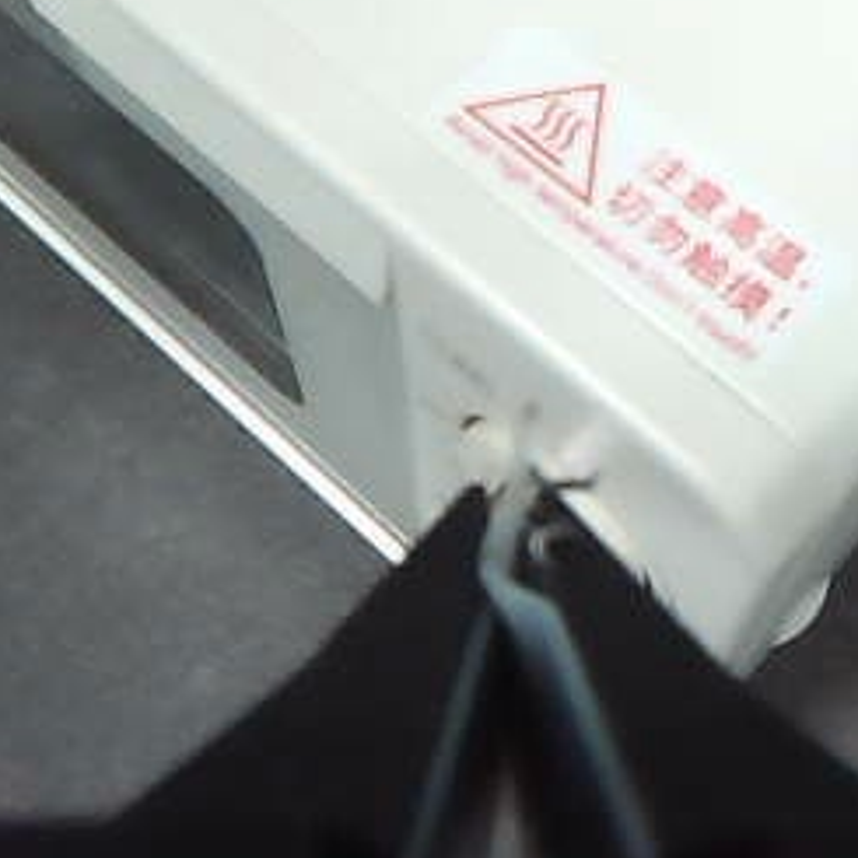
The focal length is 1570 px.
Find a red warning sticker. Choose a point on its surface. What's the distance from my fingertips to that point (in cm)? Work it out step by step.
Where the fingertips would meet: pixel (513, 523), depth ≈ 13.4 cm
Red warning sticker: pixel (569, 145), depth ≈ 19.7 cm
Forward = object depth - fingertip depth = 19.7 - 13.4 = 6.3 cm
Right of the fingertips ≈ 0.7 cm
Down from the fingertips ≈ -3.5 cm
Distance = √(forward² + right² + down²) = √(6.3² + 0.7² + (-3.5)²) = 7.2 cm
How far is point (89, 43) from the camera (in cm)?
22.8
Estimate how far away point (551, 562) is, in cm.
11.1
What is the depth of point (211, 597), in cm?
37.4
